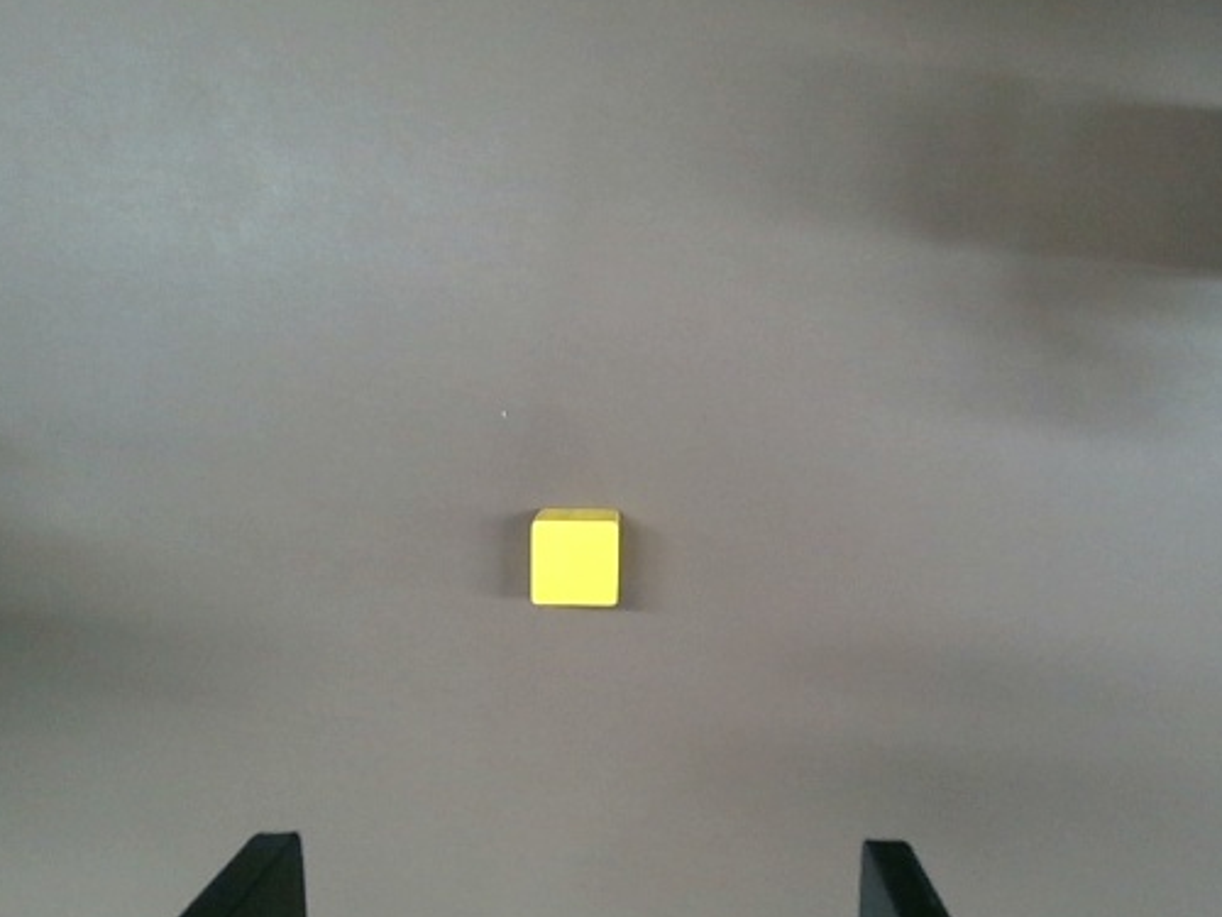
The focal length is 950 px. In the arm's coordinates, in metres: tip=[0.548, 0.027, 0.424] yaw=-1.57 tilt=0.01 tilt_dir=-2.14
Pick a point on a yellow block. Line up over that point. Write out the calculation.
Yellow block: at (575, 539)
Spot straight below the gripper: (621, 543)
Gap right in the picture ≈ -0.026 m
Gap up in the picture ≈ 0.003 m
Picture right, in the arm's axes = (cos(yaw), sin(yaw)) = (cos(-1.57), sin(-1.57)) = (0.001, -1.000)
Picture up, in the arm's axes = (-sin(yaw), cos(yaw)) = (1.000, 0.001)
Move = gap right × picture right + gap up × picture up = -0.026 × (0.001, -1.000) + 0.003 × (1.000, 0.001) = (0.003, 0.026) m
Target = tip + move = (0.548, 0.027) + (0.003, 0.026) = (0.551, 0.053) m
Distance to move = √(0.003² + 0.026²) = 0.026 m
Lined up already (within 0.02 m)? 0.026 ≥ 0.02, so no
